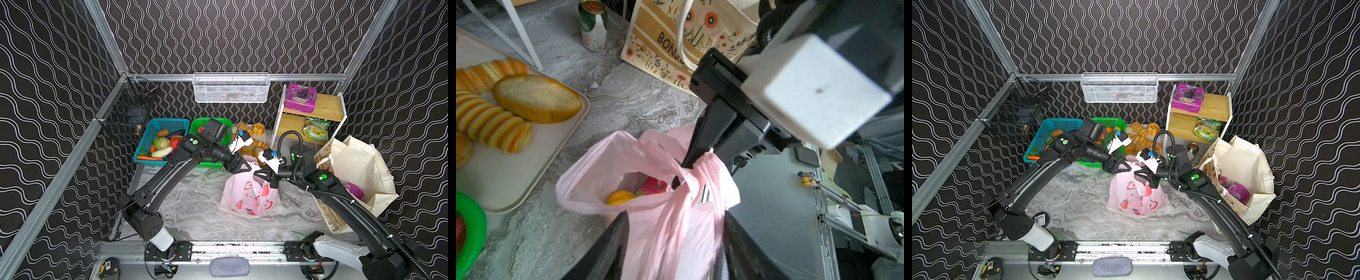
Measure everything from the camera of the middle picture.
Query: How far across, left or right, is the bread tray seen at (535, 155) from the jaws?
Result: 0.29 meters to the left.
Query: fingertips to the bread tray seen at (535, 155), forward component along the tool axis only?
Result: 0.21 meters.
